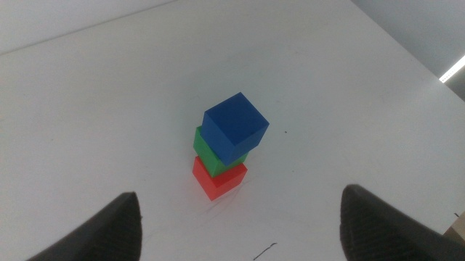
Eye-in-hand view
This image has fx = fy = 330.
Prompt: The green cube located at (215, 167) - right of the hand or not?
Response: No.

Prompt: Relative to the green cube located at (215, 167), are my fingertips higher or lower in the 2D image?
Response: Lower.

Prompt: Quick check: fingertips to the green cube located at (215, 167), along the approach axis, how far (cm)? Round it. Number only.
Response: 24

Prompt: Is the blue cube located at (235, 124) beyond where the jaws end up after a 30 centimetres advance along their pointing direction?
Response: No.

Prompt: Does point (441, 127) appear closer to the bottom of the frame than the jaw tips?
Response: No.

